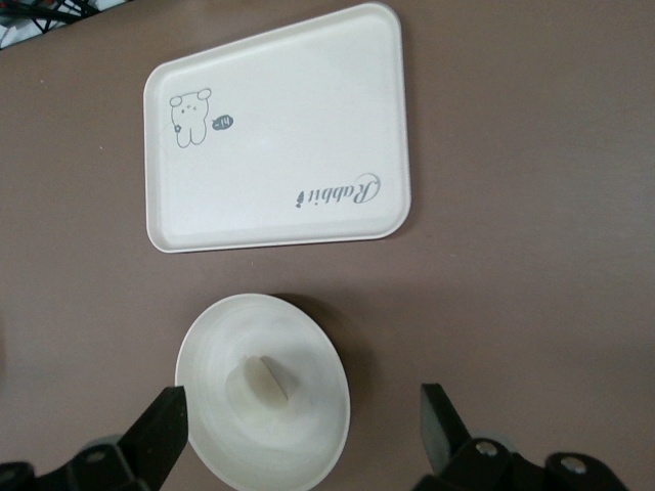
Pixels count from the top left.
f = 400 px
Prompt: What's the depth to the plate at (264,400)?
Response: around 386 mm

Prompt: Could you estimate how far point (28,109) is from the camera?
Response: around 555 mm

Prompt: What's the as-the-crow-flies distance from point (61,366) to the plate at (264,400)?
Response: around 315 mm

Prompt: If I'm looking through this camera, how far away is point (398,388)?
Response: around 358 mm

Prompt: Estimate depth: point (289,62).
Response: around 402 mm

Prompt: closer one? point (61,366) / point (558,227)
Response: point (558,227)

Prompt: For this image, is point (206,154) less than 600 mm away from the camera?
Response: yes

